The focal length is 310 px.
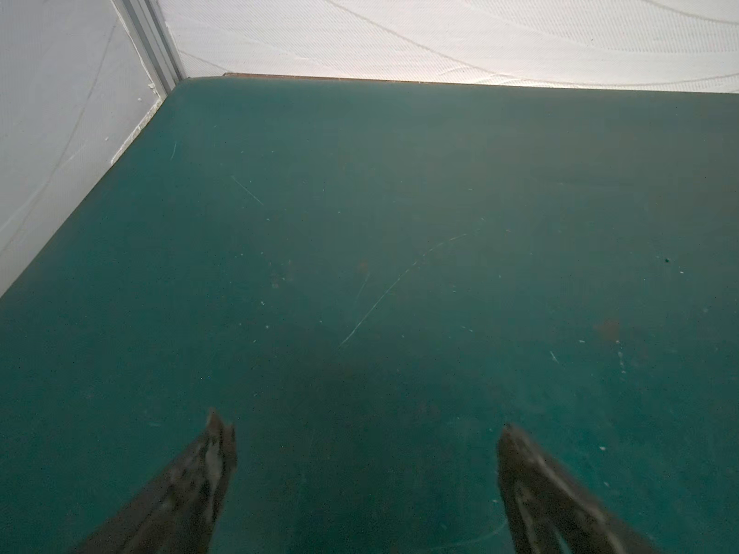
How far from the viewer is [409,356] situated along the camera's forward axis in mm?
188

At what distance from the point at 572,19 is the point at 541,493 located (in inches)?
16.77

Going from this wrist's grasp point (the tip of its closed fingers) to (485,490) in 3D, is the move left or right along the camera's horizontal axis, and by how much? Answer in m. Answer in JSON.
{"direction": "right", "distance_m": 0.057}

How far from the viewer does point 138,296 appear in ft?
0.70

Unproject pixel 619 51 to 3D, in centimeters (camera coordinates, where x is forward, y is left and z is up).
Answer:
(34.2, -27.6, 23.4)

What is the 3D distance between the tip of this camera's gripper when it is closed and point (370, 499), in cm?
7.5

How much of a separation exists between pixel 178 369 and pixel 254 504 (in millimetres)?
86

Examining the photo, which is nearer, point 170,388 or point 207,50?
point 170,388

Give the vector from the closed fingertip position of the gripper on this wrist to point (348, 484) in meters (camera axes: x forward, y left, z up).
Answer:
(0.058, 0.008, -0.047)

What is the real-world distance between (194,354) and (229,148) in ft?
0.67

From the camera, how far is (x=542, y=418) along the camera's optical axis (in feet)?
0.56

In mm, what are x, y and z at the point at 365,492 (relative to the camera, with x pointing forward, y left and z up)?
(153, 2, -97)

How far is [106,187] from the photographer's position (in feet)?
0.92

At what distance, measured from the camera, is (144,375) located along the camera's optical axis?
18.5 centimetres

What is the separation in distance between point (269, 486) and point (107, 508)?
7.7 cm

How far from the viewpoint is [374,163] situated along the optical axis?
0.29 meters

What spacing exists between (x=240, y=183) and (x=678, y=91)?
506 millimetres

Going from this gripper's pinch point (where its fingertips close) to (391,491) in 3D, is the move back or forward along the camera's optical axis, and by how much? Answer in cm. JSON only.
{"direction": "forward", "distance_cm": 5.6}

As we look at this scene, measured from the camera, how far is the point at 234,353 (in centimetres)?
19.1

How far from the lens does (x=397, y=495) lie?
152 millimetres

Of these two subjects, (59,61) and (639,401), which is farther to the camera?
(59,61)

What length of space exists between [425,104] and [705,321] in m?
0.29

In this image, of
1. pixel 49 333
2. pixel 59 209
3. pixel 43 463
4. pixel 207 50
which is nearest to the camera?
pixel 43 463

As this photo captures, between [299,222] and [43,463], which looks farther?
[299,222]

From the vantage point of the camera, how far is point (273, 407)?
17.4 cm

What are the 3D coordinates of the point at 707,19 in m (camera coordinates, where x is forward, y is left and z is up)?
(0.317, -0.346, 0.247)

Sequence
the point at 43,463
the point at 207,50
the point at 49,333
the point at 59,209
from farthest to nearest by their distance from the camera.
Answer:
the point at 207,50 > the point at 59,209 > the point at 49,333 > the point at 43,463
